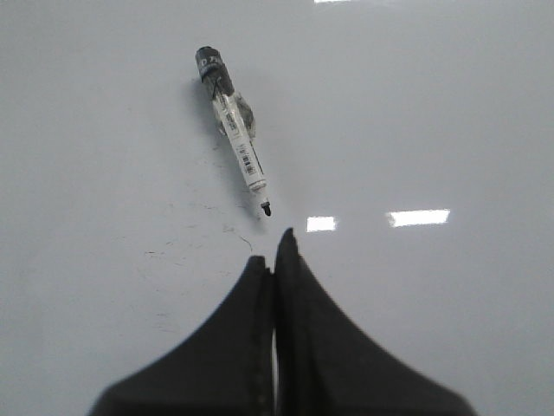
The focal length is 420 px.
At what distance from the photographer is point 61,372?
12.40 inches

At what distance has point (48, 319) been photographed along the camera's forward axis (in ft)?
1.051

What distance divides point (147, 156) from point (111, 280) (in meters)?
0.099

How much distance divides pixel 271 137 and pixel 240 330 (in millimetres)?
270

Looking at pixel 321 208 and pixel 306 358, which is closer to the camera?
pixel 306 358

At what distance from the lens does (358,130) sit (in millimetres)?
342

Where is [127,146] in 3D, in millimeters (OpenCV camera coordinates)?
(-120, -34, 340)

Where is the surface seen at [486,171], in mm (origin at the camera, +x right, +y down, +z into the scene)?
(163, -14, 335)

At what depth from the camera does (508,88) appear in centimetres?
34.5

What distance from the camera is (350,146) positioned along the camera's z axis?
34.0cm

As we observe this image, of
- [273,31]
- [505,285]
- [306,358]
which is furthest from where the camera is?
[273,31]

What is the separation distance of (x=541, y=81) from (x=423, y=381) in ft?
1.179

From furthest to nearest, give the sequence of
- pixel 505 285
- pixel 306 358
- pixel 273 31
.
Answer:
1. pixel 273 31
2. pixel 505 285
3. pixel 306 358

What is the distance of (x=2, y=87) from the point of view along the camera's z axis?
0.347 metres

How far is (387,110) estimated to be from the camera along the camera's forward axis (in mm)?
344

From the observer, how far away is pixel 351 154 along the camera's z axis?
1.112 feet

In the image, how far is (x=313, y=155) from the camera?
0.339 meters

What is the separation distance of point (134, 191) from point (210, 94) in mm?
97

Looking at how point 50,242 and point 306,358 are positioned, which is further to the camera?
point 50,242

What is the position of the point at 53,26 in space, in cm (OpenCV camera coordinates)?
(-18.6, -13.4, 35.5)

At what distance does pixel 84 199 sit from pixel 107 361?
0.123 m

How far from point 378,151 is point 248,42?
0.457ft
